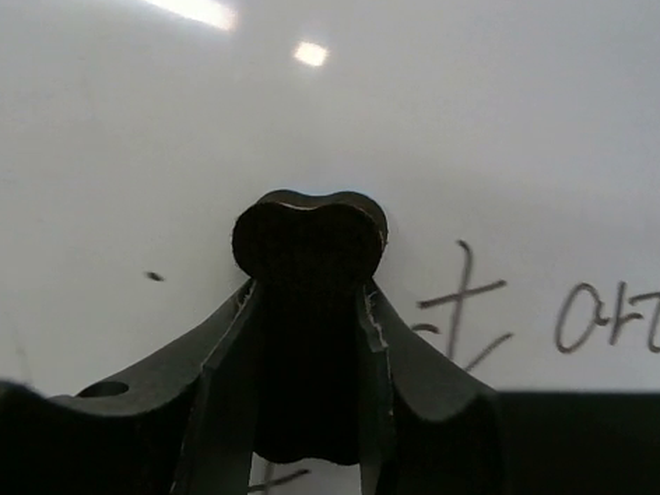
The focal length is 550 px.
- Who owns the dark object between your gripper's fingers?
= I can't tell from the photo who owns it.
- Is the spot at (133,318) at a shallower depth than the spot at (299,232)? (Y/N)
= N
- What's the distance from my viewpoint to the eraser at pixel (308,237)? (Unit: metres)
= 0.133
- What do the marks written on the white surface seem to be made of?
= Dark marker ink
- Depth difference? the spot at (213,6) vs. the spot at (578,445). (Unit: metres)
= 0.111
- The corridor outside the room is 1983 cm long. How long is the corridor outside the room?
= 1983 cm
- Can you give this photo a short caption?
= Gripper holding a dark block at a whiteboard
